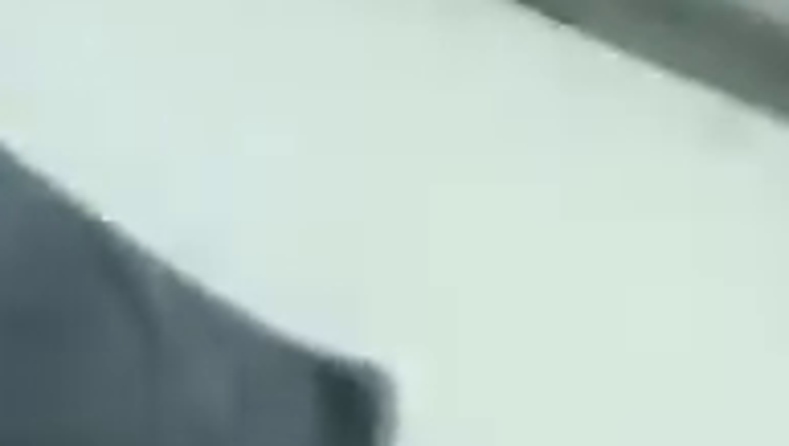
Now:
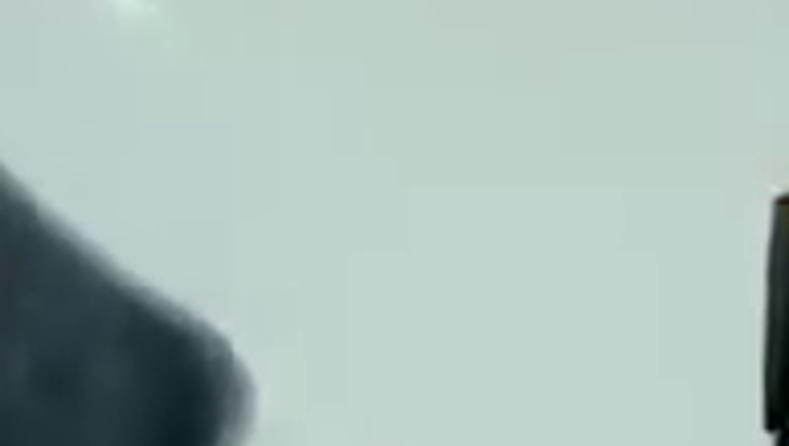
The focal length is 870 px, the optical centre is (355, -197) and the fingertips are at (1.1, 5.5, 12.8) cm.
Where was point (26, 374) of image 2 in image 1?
[221, 404]
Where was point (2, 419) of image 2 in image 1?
[194, 440]
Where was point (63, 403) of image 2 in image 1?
[250, 417]
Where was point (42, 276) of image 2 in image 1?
[216, 335]
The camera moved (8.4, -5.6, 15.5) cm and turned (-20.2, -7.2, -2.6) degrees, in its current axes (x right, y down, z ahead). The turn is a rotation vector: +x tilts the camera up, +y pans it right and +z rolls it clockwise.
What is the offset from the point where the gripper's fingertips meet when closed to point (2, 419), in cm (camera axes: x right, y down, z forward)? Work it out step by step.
Same point in image 1: (194, 440)
Lens distortion: too large to triangulate
Estimated depth ≈ 19.9 cm
Right of the camera ≈ -10.8 cm
Down from the camera ≈ 18.7 cm
Offset = (right, down, depth) − fingertips = (-10.8, 18.7, 19.9) − (1.1, 5.5, 12.8) = (-11.9, 13.2, 7.1) cm
Between the fingers? no
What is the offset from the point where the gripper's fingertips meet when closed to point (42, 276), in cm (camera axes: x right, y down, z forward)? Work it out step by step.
Same point in image 1: (216, 335)
Lens distortion: large, but it has little effect on this depth
Corrected for the turn = (216, 335) rotated by (20.2, 7.2, 2.6) degrees = (324, -31)
Shift in y = -31 − 276 = -307 px
Pixels from centre = -31 − (-197) = 166 px
Depth = (focal length × move down − pixels from centre × move ahead) ÷ shift = (870 × (-5.6) − 166 × 15.5) ÷ (-307) = (-4872 − 2573) ÷ (-307) = -7445 ÷ (-307) = 24.3 cm
Right of the camera ≈ -10.3 cm
Down from the camera ≈ 15.6 cm
Offset = (right, down, depth) − fingertips = (-10.3, 15.6, 24.3) − (1.1, 5.5, 12.8) = (-11.4, 10.1, 11.5) cm
Between the fingers? no
